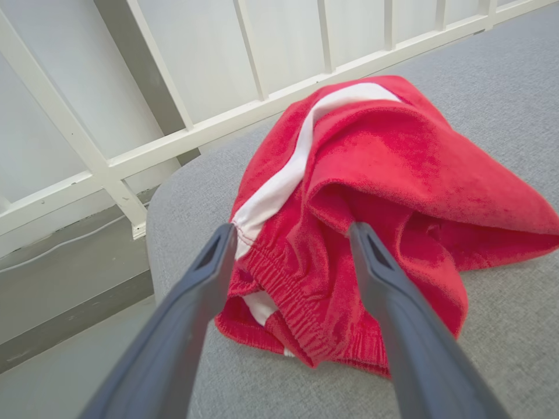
Camera distance of the spot at (278, 43) (inches)?
=> 29 inches
Order the spot at (254, 338) and the spot at (123, 402) by distance to the camera: which is closest?
=> the spot at (123, 402)
Check whether the distance from the camera to the spot at (123, 236) is below 10 inches. Write 1 for yes and 0 for no.
=> 0
Give me the direct distance from the spot at (27, 118) to the spot at (278, 43). (in inches)
=> 26 inches
Tell me the distance from the viewpoint to the spot at (367, 287). (in inches)
=> 3 inches
Compared with the spot at (314, 241), is the spot at (27, 118) closer to the camera? Write 1 for yes and 0 for no.
=> 0
Distance from the spot at (123, 402) to the spot at (254, 338) (inches)?
=> 4 inches
